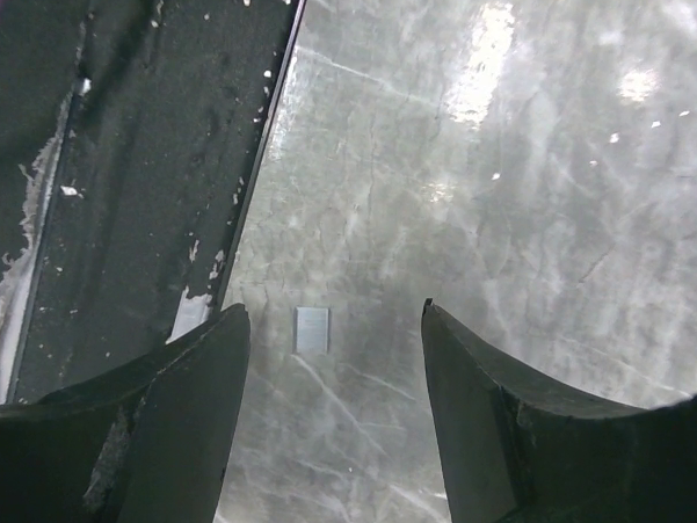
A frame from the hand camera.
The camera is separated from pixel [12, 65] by 6 inches.
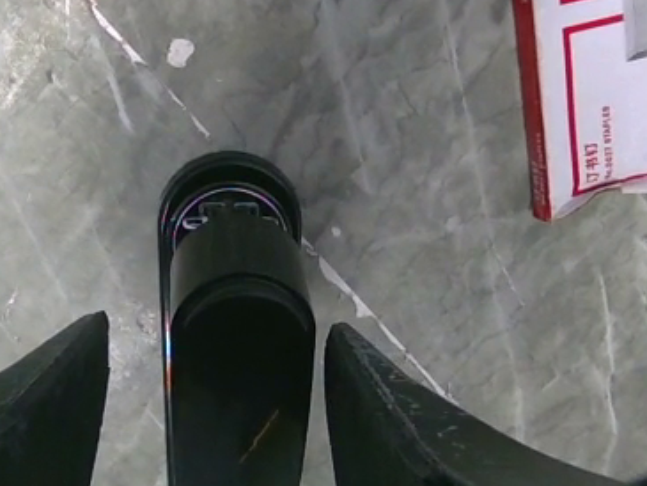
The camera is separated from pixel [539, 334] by 8 inches.
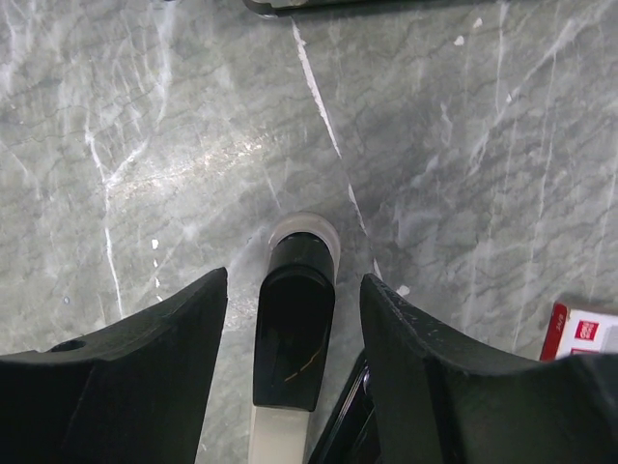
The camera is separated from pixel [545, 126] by 7 inches.
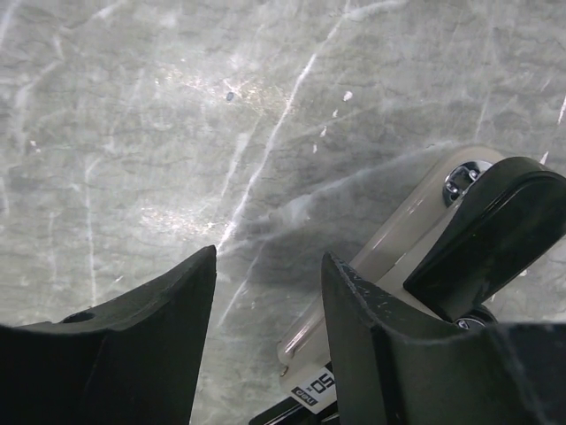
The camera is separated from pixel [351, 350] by 3 inches.
